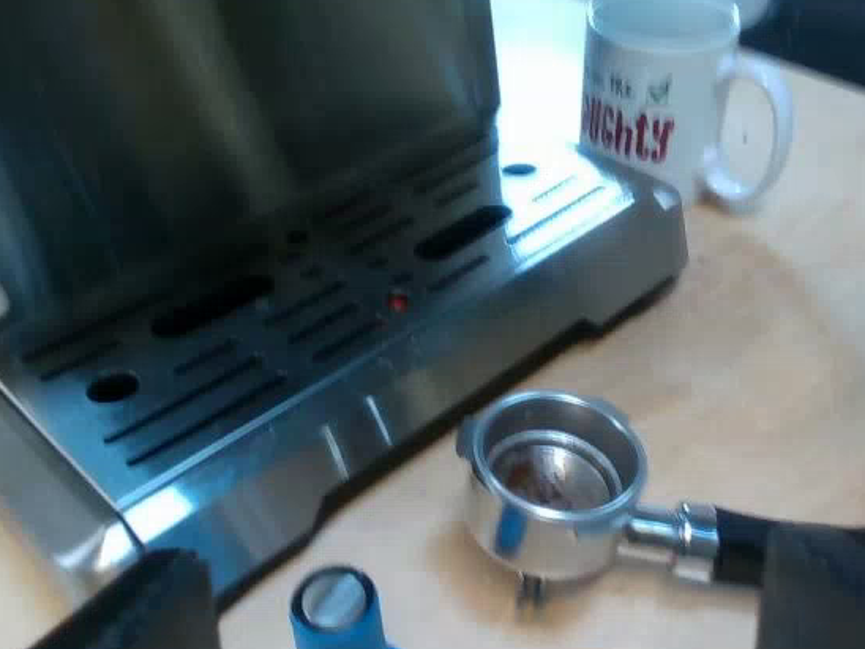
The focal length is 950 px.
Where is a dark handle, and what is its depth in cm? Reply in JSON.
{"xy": [744, 534], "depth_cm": 33.1}
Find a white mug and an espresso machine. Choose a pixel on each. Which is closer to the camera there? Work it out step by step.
White mug: pixel (663, 57), depth ≈ 48.6 cm
Espresso machine: pixel (256, 236), depth ≈ 43.4 cm
Comparison: 43.4 < 48.6
Closer: espresso machine
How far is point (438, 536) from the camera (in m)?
0.38
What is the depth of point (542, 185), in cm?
46.1
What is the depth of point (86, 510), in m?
0.32
